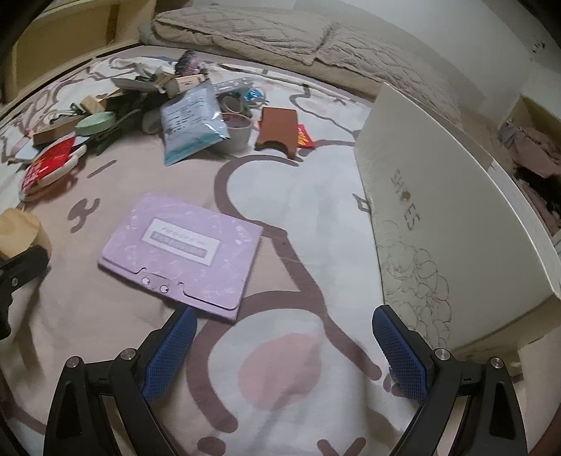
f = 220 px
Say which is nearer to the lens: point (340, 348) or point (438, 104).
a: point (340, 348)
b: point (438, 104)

a

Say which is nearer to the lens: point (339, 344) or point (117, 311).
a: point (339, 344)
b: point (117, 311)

b

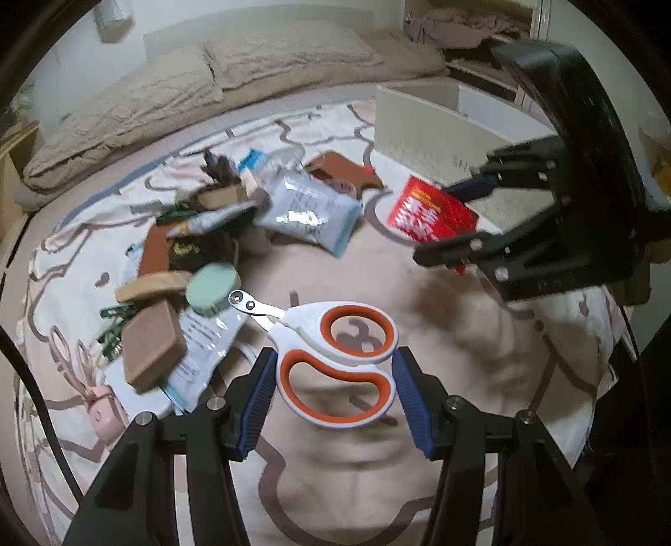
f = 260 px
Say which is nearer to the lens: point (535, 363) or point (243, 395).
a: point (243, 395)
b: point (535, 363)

a

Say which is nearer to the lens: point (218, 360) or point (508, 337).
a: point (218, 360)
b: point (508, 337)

a

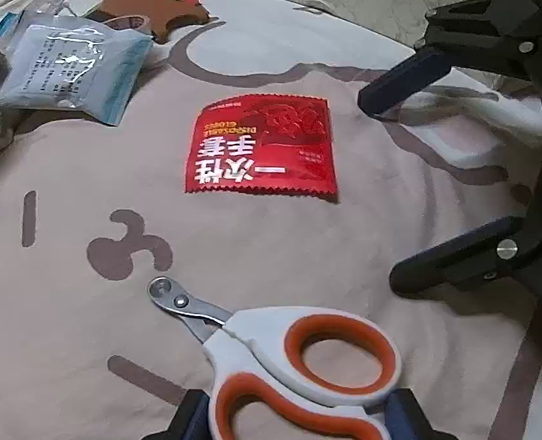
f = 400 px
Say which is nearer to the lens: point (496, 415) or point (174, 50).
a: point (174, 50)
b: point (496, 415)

b

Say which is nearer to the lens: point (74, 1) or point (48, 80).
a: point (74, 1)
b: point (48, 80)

b

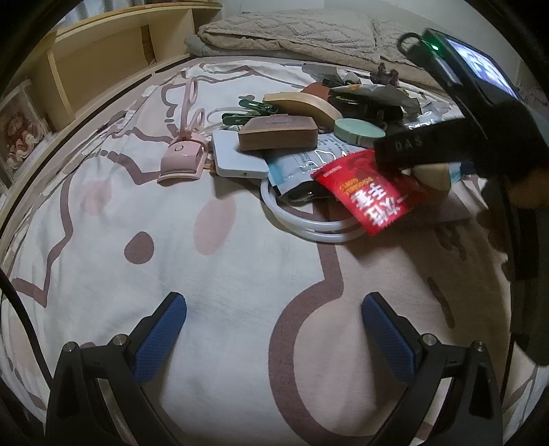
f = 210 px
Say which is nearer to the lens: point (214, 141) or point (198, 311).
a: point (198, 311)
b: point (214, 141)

a

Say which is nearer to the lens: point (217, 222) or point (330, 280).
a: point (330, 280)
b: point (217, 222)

a

